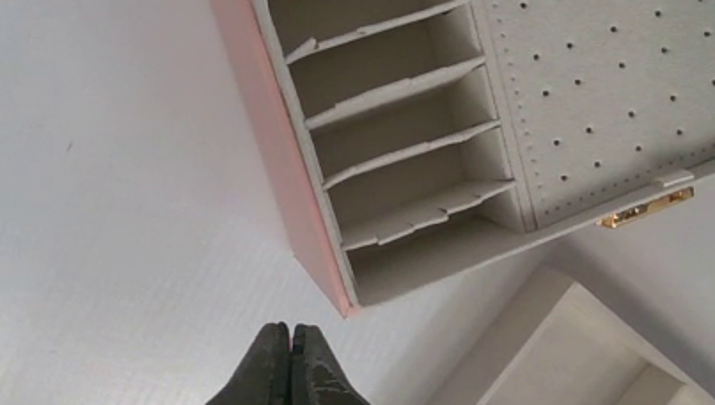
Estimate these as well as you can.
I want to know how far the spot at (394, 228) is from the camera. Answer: 0.241 metres from the camera.
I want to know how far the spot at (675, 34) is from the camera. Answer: 0.261 metres from the camera.
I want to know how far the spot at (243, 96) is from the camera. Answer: 0.296 metres from the camera.
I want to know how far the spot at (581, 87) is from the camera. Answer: 0.254 metres from the camera.
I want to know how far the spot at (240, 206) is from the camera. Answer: 0.307 metres from the camera.
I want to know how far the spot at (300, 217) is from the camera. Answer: 0.265 metres from the camera.
